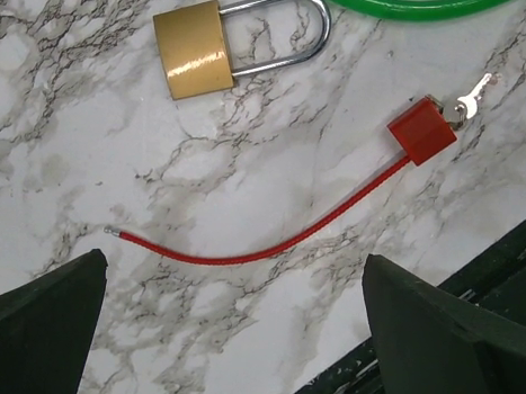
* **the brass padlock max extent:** 4.5 in
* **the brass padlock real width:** 1.8 in
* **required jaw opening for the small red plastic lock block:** 1.2 in
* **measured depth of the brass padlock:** 11.3 in
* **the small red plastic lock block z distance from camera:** 11.1 in
